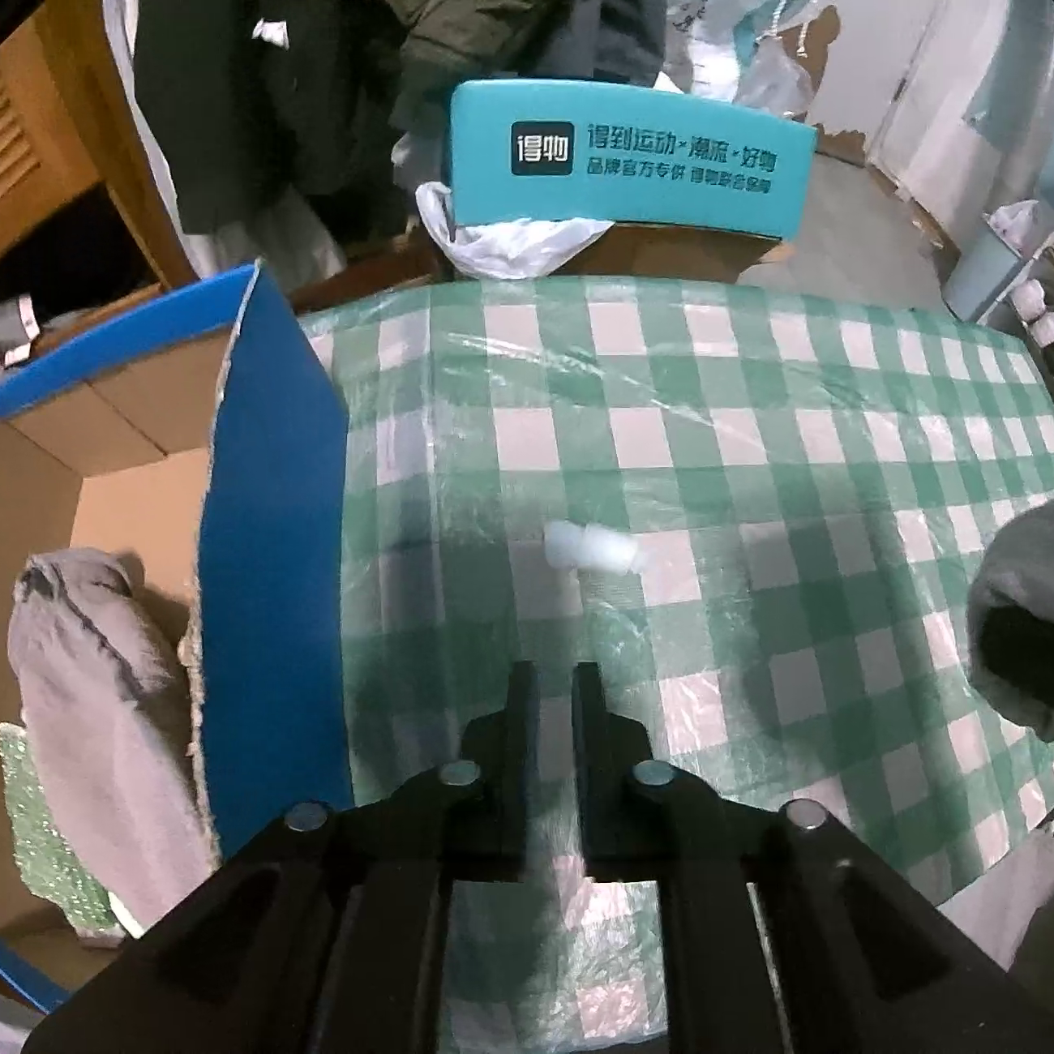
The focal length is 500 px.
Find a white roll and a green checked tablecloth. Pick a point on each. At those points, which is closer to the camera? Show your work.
White roll: pixel (591, 550), depth ≈ 22.6 cm
Green checked tablecloth: pixel (756, 422), depth ≈ 26.2 cm
Compare the depths: 22.6 < 26.2
Closer to the camera: white roll
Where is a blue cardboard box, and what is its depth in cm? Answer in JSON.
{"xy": [269, 520], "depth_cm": 14.3}
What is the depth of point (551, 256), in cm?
37.8
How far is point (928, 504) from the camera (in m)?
0.26
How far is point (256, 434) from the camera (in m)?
0.14
